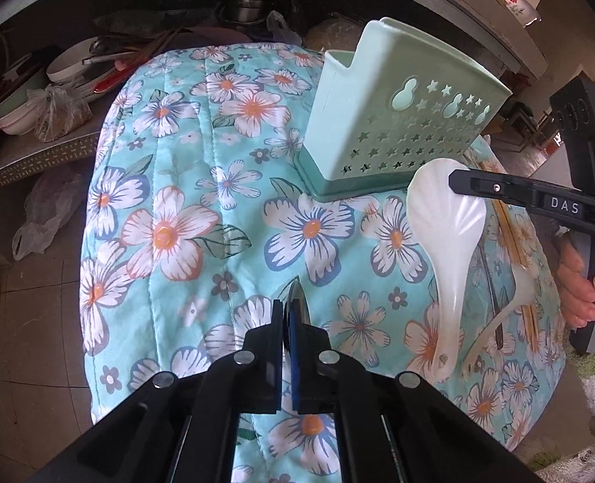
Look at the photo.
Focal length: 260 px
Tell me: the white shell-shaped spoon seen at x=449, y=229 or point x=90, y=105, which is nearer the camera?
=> The white shell-shaped spoon seen at x=449, y=229
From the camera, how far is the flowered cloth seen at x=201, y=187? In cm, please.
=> 17.4 cm
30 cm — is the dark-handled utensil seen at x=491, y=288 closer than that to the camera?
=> Yes
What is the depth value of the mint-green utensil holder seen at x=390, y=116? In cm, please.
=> 14.9 cm
